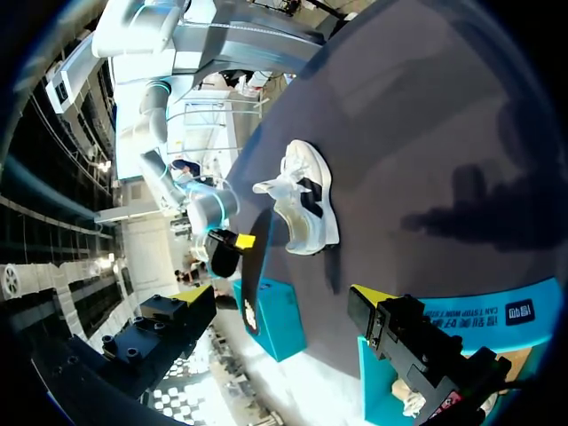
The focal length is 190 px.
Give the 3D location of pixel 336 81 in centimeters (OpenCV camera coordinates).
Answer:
(13.0, -32.7, 35.0)

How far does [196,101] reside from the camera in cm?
272.1

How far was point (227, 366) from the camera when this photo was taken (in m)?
5.489

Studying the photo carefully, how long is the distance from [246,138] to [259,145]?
2.206 meters

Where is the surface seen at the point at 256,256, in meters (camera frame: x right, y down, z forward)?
(-0.047, 0.069, 0.329)

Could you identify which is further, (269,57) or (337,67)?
(269,57)

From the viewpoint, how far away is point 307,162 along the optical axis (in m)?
0.423

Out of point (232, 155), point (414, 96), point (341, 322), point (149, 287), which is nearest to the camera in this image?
point (414, 96)

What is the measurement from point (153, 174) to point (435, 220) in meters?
0.847

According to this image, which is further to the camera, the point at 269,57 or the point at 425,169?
the point at 269,57

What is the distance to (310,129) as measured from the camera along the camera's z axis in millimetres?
464

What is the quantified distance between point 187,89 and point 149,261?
7.203 m

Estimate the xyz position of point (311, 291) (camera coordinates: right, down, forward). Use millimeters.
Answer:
(94, 235, 559)

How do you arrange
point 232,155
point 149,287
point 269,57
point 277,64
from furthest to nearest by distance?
1. point 149,287
2. point 232,155
3. point 277,64
4. point 269,57

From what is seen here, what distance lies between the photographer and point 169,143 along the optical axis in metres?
3.038

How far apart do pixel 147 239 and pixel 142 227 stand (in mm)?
492

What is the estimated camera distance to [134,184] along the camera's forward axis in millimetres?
5052

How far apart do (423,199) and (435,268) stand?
0.124 meters

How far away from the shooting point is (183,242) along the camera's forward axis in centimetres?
635.9

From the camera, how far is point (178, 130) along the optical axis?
2.921 metres

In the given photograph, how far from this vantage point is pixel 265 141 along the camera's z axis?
0.677 m

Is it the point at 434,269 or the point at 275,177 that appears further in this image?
the point at 275,177

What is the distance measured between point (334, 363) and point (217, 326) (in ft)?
27.281
